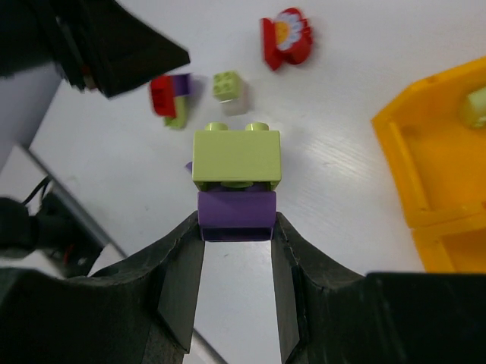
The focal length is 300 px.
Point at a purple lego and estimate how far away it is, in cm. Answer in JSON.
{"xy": [231, 216], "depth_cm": 12.2}
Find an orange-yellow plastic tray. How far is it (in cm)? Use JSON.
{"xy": [436, 155], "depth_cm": 30.4}
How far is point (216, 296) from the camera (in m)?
0.40
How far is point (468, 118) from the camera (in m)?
0.28
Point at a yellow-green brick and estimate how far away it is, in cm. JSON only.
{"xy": [228, 155], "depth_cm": 10.7}
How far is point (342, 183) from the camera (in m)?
0.34
